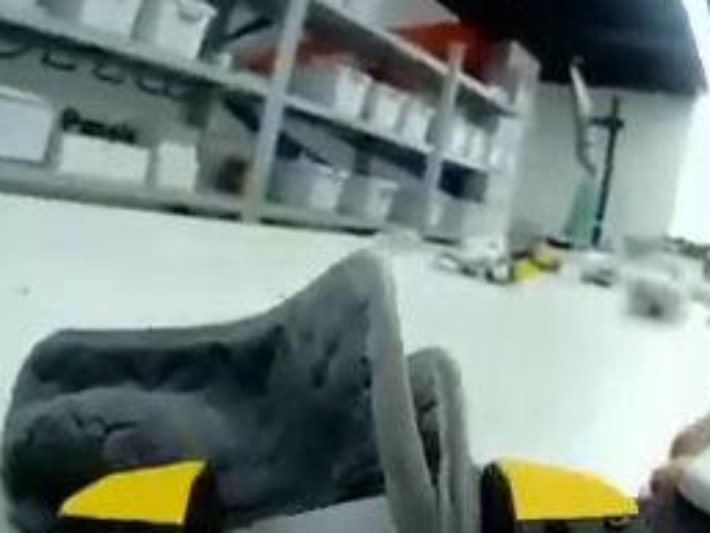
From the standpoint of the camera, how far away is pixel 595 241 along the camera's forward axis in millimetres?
2140

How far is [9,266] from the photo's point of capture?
1.606 feet

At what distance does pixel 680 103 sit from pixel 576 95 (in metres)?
3.945

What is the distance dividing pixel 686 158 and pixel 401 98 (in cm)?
324.0

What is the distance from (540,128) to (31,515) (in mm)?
6092

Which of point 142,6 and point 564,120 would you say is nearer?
point 142,6

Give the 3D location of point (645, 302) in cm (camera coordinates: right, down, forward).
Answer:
(59.8, 8.5, 111.1)

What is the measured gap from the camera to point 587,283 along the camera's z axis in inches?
58.67

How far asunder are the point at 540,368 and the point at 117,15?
6.626 feet

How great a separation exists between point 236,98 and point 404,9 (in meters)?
1.889

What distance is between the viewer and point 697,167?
16.012ft

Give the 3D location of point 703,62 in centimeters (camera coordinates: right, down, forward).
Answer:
(297.6, -165.3, 412.9)

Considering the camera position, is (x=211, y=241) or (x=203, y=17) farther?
(x=203, y=17)

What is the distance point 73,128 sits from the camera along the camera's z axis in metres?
2.526

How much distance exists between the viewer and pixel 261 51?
3.208 meters

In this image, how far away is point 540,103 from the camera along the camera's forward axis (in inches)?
225.85

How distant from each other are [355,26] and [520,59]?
2.586m

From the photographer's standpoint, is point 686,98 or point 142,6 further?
point 686,98

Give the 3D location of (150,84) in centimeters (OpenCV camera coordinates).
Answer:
(-105.9, -92.8, 280.3)

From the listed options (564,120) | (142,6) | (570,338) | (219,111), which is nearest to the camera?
(570,338)

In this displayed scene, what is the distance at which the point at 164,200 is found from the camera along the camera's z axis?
258.5 centimetres

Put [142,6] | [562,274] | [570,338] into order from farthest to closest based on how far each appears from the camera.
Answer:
[142,6] → [562,274] → [570,338]

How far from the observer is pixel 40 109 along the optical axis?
203.9cm
